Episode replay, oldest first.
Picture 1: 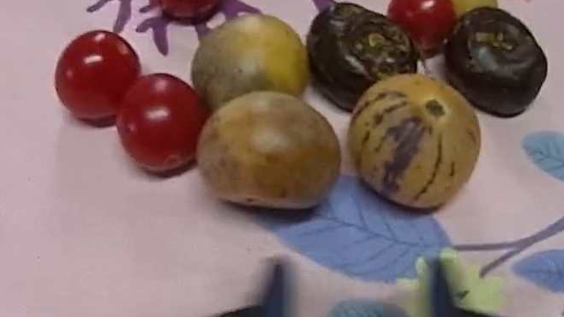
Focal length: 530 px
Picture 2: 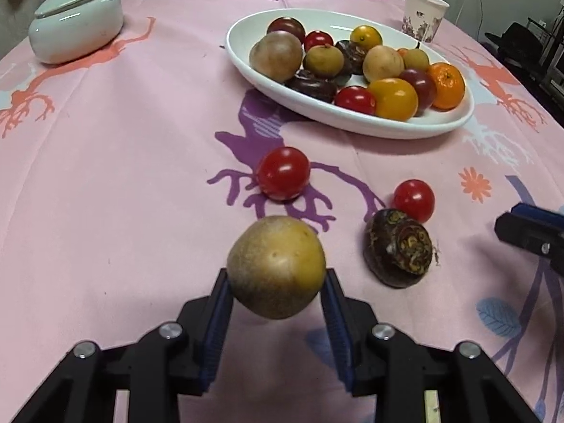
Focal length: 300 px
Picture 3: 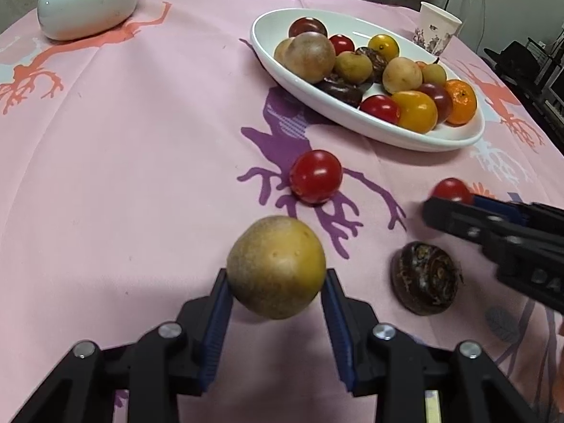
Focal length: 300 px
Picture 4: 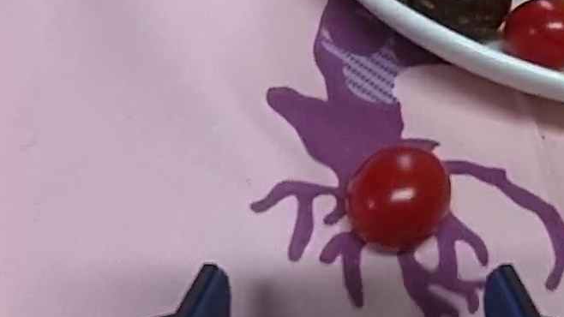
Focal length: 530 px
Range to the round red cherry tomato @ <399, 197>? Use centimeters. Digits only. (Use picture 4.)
14.7

